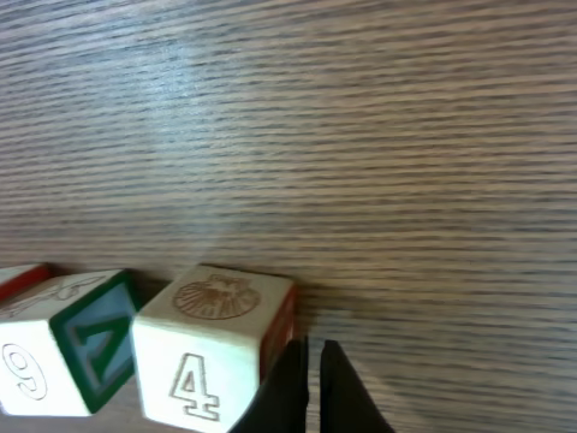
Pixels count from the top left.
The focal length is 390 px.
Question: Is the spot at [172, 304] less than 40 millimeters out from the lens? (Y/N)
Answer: N

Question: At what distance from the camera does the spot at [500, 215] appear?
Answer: Depth: 87 millimeters.

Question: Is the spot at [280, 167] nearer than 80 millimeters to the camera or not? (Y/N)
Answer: N

